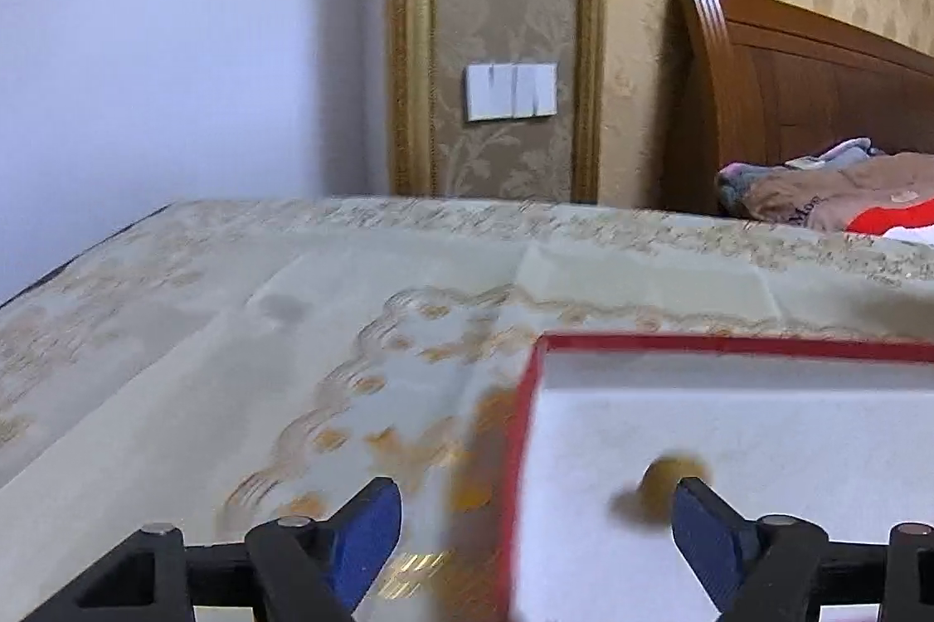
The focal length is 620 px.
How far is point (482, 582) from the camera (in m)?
0.229
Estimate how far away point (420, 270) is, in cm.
50.2
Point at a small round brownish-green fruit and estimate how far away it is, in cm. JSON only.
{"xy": [656, 498], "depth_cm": 25.8}
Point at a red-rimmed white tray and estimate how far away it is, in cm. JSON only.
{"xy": [854, 438], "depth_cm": 31.2}
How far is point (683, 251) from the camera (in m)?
0.564
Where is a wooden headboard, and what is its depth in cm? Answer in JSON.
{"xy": [785, 82], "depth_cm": 131.1}
